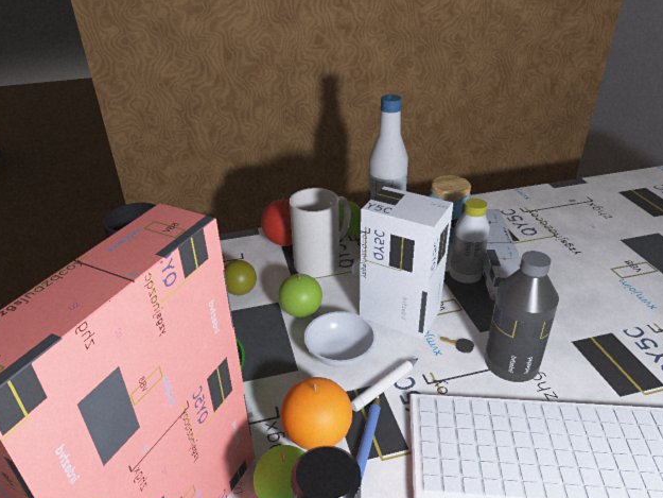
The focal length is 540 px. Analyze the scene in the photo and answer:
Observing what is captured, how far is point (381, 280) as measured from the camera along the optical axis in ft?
2.262

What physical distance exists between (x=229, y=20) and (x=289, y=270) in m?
0.537

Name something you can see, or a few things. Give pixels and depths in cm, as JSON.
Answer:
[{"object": "keyboard", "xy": [537, 453], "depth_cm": 54.6}, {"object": "key", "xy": [460, 344], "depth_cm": 69.3}, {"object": "mug", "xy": [317, 230], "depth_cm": 77.4}, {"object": "marker", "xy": [382, 384], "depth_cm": 63.0}]

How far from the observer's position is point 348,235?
35.23 inches

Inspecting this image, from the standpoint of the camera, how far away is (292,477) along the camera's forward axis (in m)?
0.405

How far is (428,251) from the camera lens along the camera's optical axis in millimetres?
630

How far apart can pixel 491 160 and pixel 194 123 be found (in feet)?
2.433

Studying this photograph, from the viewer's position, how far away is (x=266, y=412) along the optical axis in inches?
24.23

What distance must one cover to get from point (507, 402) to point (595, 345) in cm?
17.6

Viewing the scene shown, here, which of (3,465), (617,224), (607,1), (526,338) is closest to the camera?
(3,465)

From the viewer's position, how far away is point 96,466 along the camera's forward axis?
1.144 ft

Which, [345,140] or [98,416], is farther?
[345,140]

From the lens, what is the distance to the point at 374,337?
67.1cm

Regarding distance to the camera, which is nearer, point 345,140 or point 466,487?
point 466,487

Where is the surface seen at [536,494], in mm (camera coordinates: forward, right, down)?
(511, 192, 230)

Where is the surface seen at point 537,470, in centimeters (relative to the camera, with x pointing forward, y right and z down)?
(53.1, 20.1, 21.6)

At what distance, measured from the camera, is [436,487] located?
20.40 inches

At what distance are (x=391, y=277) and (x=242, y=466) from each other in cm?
28.0
